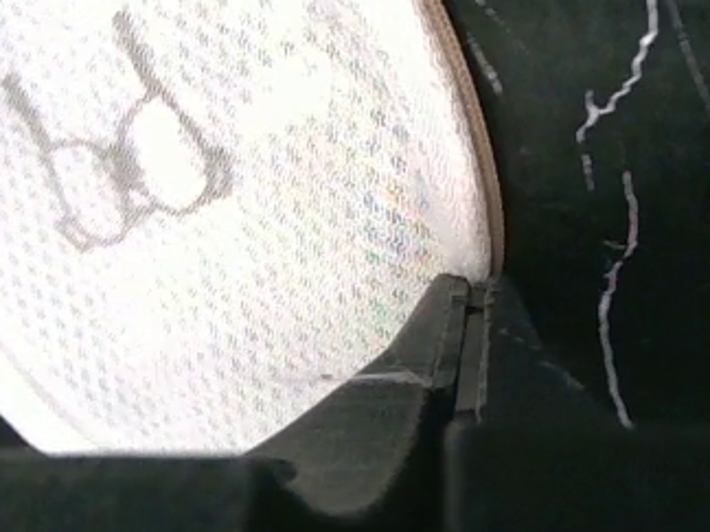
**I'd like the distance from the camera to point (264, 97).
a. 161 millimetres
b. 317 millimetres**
a

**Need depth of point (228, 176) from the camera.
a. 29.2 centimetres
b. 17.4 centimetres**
b

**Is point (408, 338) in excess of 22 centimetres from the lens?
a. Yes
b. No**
b

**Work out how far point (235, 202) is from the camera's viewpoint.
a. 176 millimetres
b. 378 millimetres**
a

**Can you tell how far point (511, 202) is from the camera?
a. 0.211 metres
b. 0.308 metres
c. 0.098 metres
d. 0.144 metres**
d

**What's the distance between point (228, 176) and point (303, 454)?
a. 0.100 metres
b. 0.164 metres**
a

